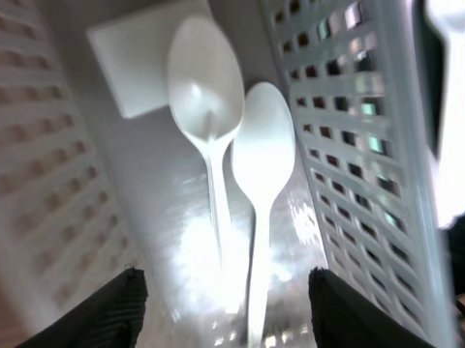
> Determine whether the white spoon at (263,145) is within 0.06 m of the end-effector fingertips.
No.
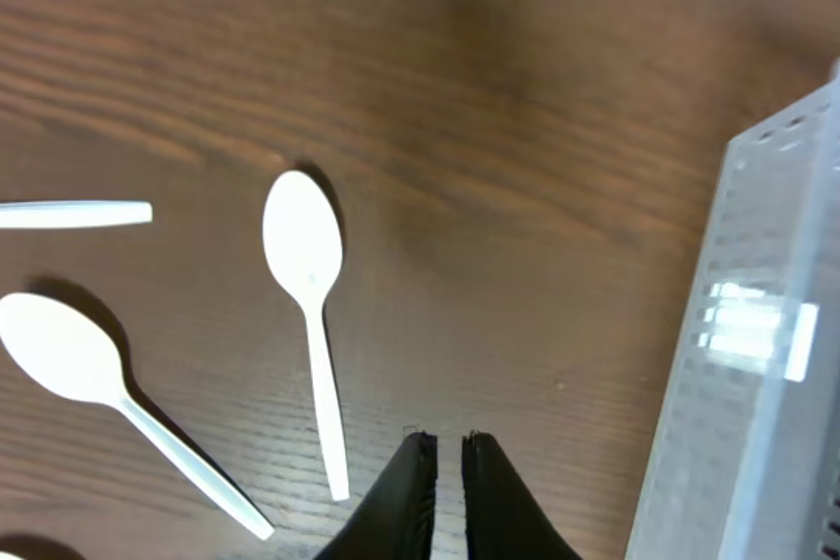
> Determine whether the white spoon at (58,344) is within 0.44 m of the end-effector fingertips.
Yes.
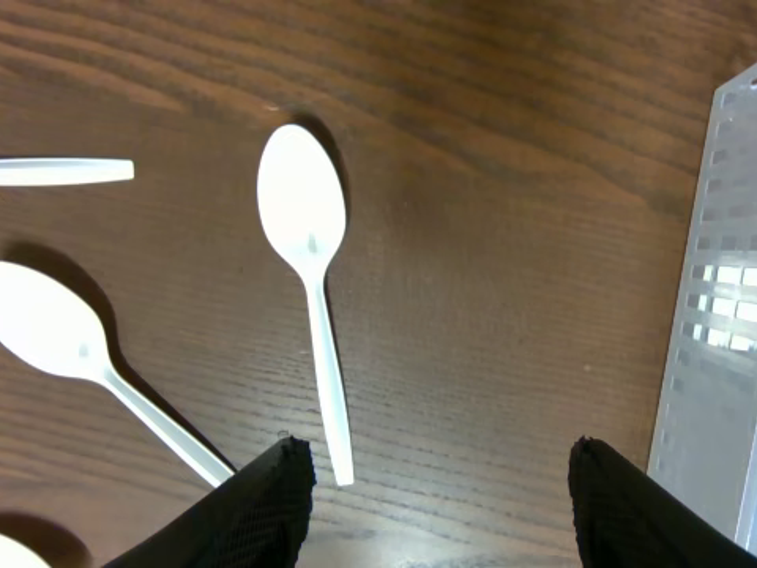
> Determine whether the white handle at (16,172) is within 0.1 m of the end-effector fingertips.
No.
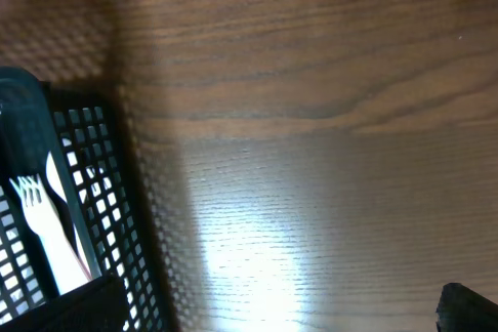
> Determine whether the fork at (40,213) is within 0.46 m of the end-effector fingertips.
Yes.
